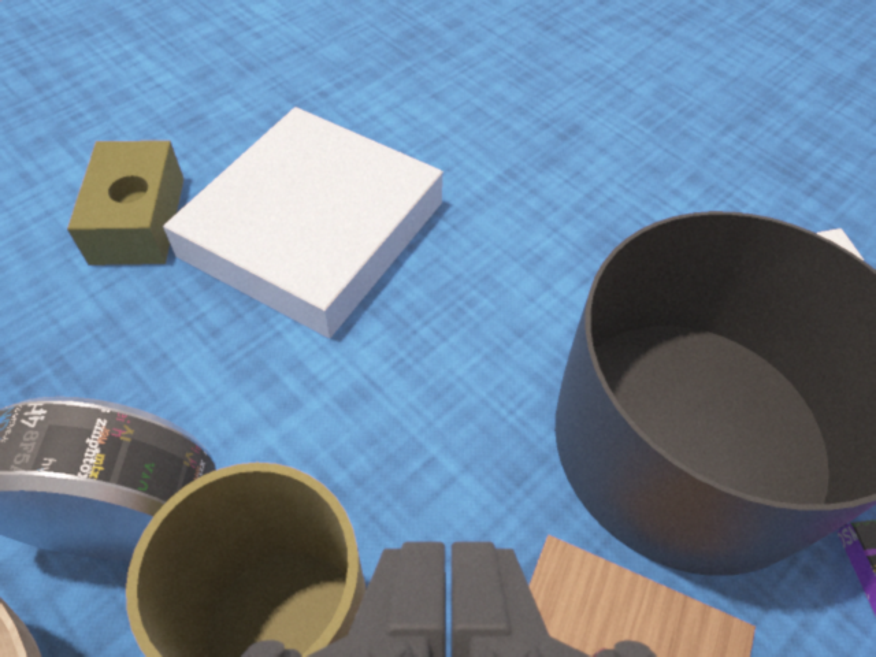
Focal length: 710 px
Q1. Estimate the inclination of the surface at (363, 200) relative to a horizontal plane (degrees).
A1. 0°.

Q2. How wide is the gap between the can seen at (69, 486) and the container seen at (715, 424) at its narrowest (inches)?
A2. 5.8 inches.

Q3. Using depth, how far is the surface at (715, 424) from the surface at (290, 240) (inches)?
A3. 9.0 inches.

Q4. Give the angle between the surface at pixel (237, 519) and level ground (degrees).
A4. 90°.

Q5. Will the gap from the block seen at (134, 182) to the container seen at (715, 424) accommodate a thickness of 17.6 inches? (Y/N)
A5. N.

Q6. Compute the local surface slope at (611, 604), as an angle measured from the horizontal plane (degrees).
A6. 0°.

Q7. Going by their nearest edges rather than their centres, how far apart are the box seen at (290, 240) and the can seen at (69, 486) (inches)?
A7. 3.6 inches.

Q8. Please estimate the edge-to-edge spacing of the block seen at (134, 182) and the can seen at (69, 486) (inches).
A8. 4.9 inches.

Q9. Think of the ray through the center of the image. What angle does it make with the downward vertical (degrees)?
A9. 34°.

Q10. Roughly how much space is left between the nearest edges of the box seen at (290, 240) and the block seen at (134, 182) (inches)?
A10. 0.2 inches.

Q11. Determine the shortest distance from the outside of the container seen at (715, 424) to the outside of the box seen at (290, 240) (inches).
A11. 4.4 inches.

